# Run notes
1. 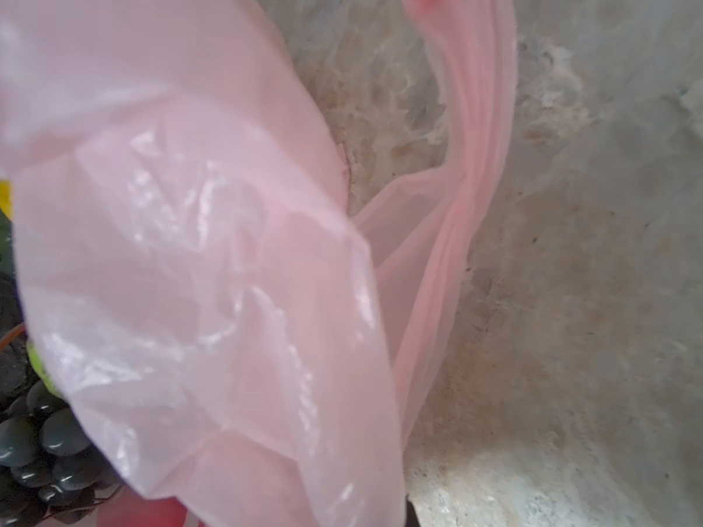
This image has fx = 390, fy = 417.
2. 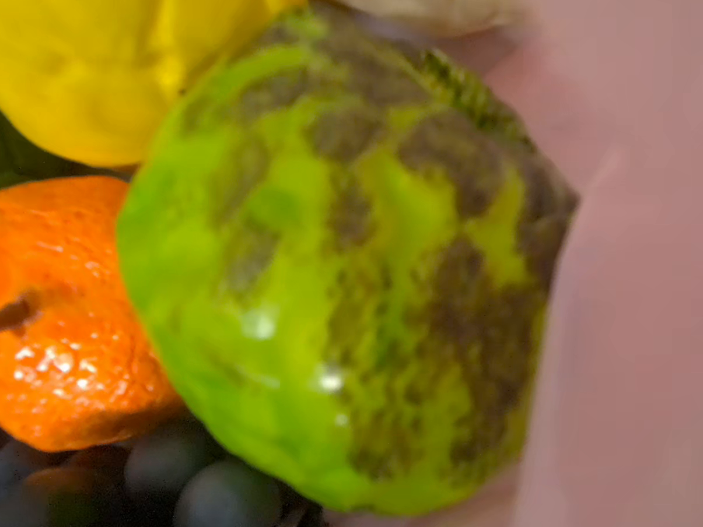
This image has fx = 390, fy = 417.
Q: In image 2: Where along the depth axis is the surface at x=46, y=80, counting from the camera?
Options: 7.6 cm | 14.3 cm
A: 7.6 cm
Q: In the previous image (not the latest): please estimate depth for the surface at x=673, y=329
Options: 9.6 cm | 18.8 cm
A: 9.6 cm
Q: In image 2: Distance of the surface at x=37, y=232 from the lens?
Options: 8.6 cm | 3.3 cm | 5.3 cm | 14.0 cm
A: 8.6 cm
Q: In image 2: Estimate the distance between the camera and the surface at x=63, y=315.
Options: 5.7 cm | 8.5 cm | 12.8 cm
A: 8.5 cm
